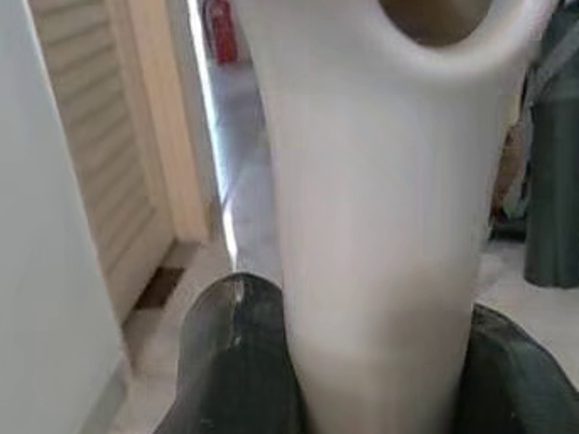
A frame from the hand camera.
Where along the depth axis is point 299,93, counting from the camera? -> Roughly 0.063 meters
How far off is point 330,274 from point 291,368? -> Roughly 0.016 meters
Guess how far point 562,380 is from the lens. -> Roughly 0.073 meters
